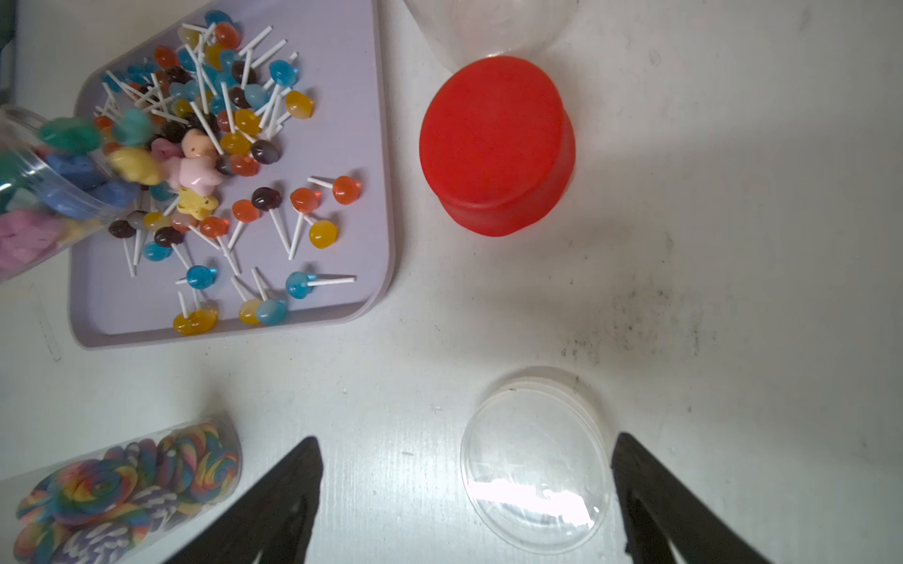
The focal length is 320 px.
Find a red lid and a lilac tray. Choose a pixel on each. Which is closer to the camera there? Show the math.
Red lid: pixel (496, 134), depth ≈ 13.2 cm
Lilac tray: pixel (123, 310), depth ≈ 24.2 cm
Compare the depths: 13.2 < 24.2
Answer: red lid
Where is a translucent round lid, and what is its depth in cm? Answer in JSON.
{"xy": [534, 453], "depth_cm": 14.7}
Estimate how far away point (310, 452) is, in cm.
9.2
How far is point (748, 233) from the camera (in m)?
0.13
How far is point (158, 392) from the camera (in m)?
0.23
